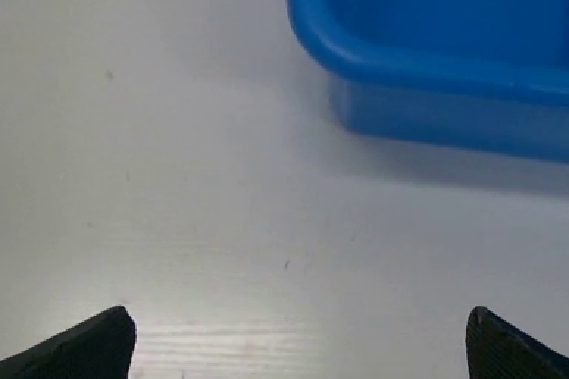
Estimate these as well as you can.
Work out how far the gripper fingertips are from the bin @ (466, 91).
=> I estimate 7.3 inches.
